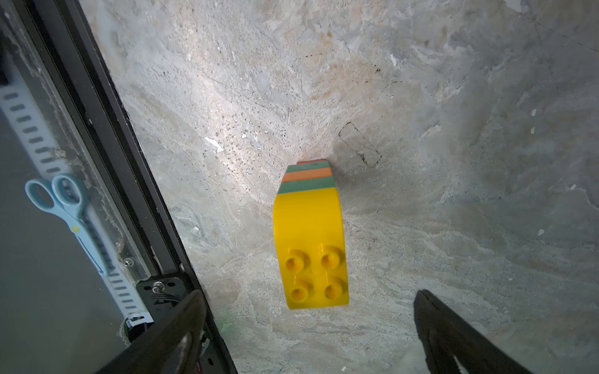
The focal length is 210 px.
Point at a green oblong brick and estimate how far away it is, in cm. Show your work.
Position in the image: (325, 182)
Edge pixels: (279, 188), (334, 181)
Span in the image = sqrt((334 - 279)**2 + (188 - 181)**2) = 55 px
True span ~ 3.0 cm
Distance from the camera = focal length * true span / span in the image = 210 * 3.0 / 55 = 11.5 cm
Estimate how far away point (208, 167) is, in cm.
24.7
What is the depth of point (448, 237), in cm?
26.7
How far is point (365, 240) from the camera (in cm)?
27.2
